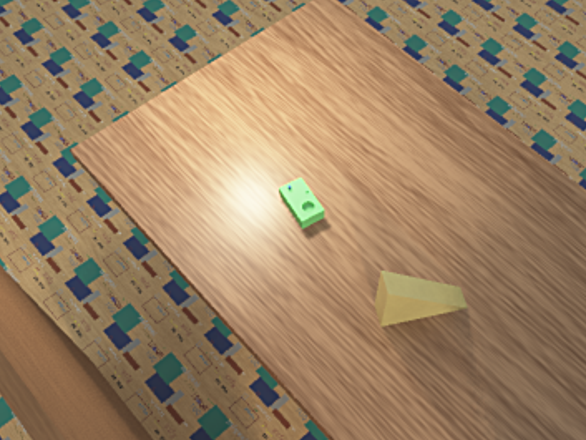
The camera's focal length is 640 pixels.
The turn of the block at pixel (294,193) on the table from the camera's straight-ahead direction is 27 deg.
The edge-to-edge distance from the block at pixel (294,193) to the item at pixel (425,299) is 198 mm.
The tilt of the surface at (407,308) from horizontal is 90 deg.
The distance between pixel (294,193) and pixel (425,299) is 328 mm.
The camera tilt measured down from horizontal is 59 deg.
